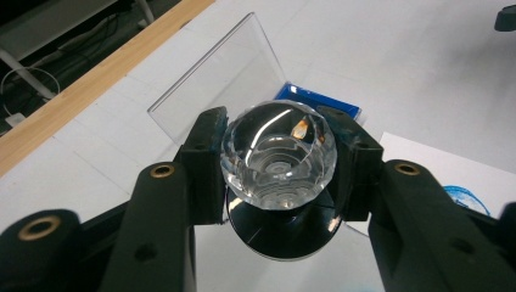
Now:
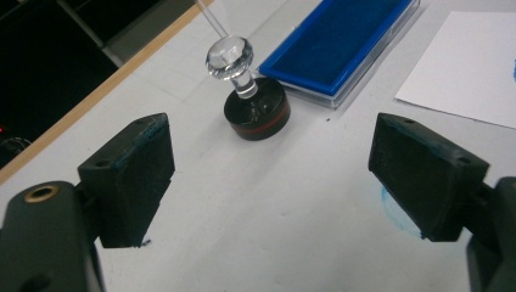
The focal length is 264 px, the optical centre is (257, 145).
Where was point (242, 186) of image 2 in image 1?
out of view
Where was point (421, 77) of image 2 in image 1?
hidden
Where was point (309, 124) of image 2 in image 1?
hidden
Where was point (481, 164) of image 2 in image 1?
on the gripper
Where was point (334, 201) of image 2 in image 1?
out of view
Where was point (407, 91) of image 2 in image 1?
hidden
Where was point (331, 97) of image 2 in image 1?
hidden
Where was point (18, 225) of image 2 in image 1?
on the gripper
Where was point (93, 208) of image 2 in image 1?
on the gripper
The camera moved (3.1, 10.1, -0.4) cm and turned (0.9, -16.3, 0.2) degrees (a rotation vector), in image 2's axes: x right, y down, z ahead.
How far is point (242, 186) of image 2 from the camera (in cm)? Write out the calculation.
In image 1: out of view, so can't triangulate
Depth by eye ≈ 19.5 cm
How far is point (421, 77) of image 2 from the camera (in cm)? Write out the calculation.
In image 1: hidden, so can't triangulate
Depth by eye ≈ 19.1 cm
